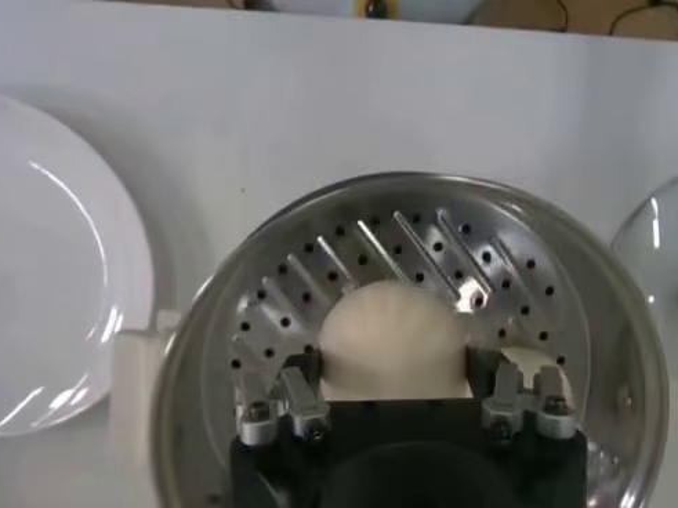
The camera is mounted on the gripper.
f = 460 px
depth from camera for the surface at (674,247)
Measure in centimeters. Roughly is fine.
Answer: 46 centimeters
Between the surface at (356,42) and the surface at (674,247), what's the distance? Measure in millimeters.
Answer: 400 millimeters
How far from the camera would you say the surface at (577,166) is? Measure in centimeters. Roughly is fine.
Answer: 45 centimeters
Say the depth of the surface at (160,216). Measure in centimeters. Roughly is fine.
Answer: 45 centimeters
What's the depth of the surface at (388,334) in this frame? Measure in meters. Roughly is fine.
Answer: 0.22 meters
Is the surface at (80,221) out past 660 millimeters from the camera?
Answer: no
